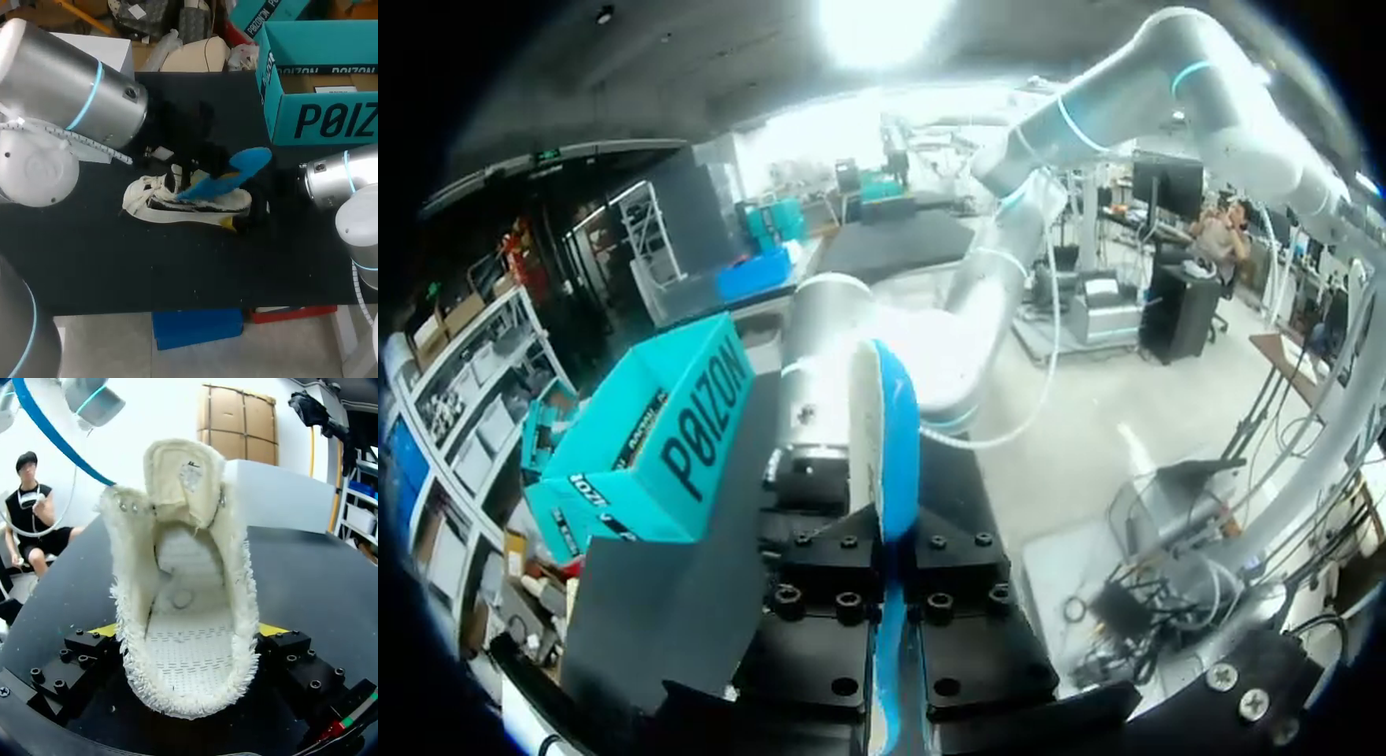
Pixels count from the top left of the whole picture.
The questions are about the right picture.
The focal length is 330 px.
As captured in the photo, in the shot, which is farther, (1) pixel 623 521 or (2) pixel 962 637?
(1) pixel 623 521

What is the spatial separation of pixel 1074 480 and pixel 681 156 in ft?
7.645

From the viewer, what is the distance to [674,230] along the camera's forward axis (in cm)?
133.8

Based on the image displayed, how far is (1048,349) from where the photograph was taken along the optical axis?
171.7 centimetres

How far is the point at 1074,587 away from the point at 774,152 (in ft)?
22.390

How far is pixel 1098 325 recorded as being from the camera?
5.166 feet

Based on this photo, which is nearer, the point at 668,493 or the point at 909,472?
the point at 909,472

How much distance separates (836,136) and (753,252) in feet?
15.472

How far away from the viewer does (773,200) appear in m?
1.587

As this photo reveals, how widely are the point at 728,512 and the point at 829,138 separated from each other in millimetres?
6260

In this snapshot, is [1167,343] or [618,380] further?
[1167,343]

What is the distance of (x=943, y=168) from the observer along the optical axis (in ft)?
12.597

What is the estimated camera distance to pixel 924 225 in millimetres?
1604

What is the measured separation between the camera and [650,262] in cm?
302.1

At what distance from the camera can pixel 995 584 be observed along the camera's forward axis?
0.074 m

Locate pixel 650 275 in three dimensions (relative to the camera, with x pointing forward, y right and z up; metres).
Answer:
(3.098, -2.935, 1.365)

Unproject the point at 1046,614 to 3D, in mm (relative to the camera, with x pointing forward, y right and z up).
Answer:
(722, 444, -648)
